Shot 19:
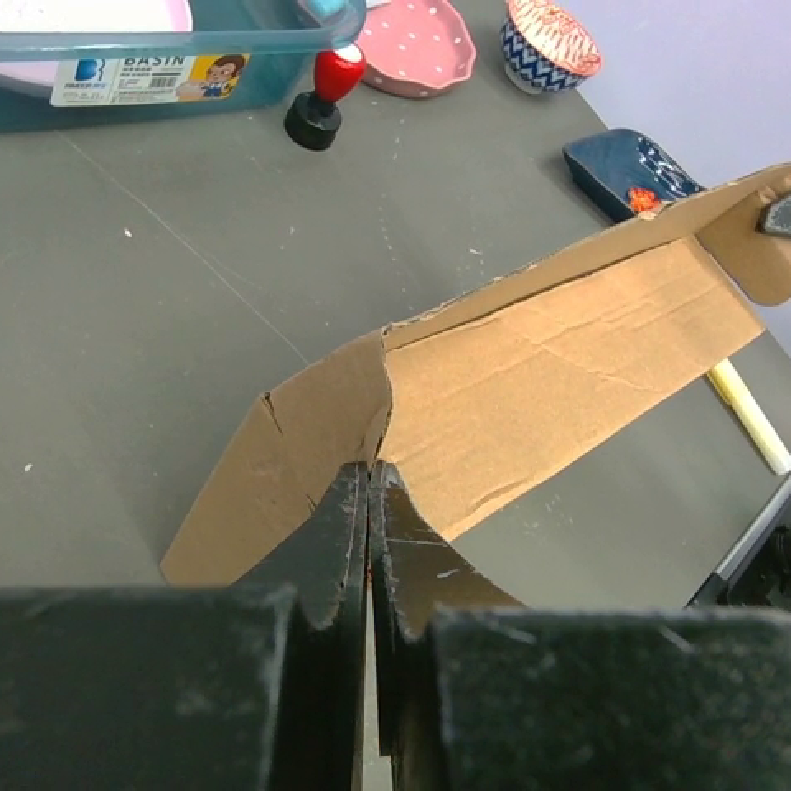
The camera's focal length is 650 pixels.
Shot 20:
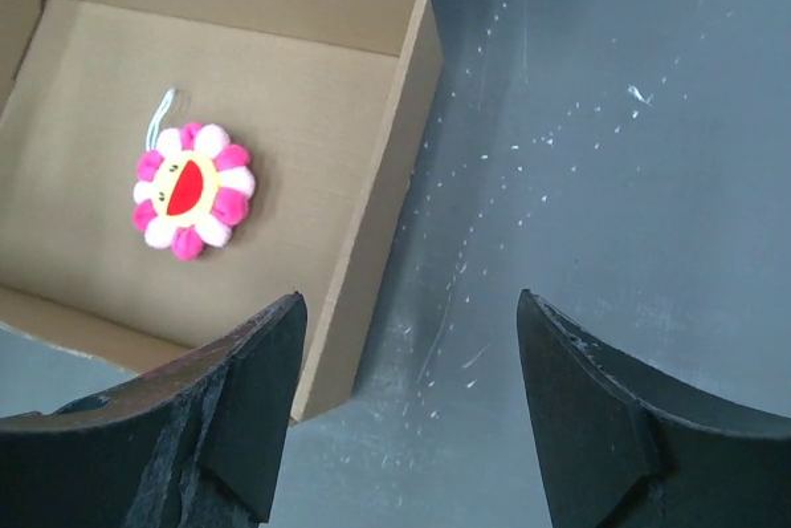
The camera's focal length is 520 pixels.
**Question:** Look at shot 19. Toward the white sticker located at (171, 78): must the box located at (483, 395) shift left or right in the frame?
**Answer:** Left.

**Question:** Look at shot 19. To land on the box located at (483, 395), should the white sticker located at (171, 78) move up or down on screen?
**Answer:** Down.

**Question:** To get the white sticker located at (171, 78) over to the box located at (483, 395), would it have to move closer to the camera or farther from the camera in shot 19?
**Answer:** Closer.

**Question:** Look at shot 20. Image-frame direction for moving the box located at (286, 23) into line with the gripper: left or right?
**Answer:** Right.

